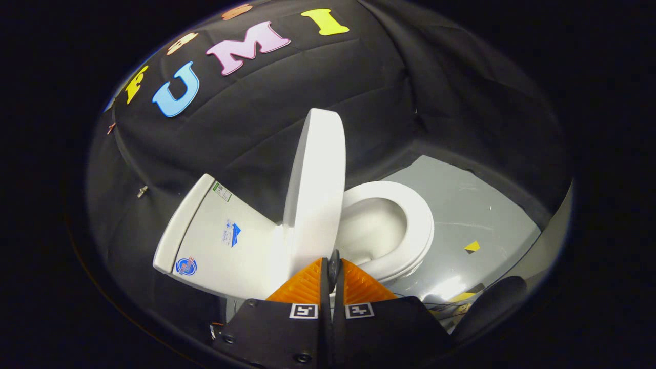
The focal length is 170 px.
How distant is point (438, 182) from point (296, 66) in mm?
949

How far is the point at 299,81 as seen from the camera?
1.910ft

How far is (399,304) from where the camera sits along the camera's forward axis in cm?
6.2

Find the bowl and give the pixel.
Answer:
[371, 231]

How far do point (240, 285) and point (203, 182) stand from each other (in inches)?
12.84

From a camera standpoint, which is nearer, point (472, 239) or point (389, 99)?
point (472, 239)

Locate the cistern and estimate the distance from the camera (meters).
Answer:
[216,235], 0.320 meters

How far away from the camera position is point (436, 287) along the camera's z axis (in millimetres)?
442

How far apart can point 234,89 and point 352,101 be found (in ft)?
1.868

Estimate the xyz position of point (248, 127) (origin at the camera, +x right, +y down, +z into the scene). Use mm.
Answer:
(-398, -343, 668)

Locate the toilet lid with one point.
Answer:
(314,189)

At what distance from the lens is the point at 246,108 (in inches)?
23.67

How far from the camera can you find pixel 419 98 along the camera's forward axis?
2.426 ft

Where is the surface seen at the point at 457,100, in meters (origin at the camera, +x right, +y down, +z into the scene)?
(0.634, -0.530, 0.542)

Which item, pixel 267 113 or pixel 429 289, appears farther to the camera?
pixel 267 113

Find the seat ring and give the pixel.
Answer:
(414, 225)

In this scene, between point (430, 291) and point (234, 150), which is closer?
point (430, 291)

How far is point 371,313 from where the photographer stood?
5.8 cm

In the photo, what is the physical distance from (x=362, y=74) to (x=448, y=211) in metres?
0.852

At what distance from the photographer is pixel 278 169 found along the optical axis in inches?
34.29

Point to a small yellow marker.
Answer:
[472,246]

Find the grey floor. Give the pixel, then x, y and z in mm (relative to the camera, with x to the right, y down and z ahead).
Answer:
(462, 205), at (613, 76, 624)

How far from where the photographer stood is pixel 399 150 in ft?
3.298
